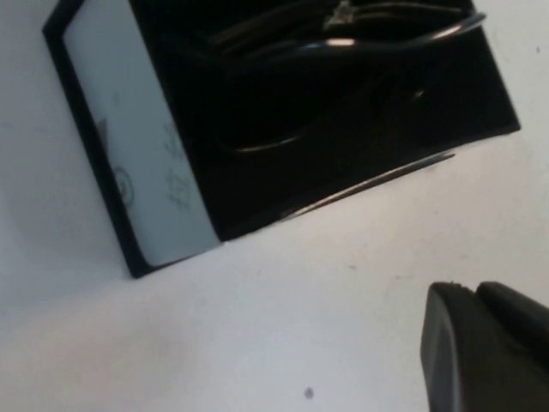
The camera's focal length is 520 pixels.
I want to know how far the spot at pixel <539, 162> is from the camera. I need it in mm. approx. 248 mm
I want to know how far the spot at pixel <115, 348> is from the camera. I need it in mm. approx. 116 mm
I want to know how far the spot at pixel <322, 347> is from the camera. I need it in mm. approx. 144 mm
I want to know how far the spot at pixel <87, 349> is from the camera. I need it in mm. approx. 113 mm
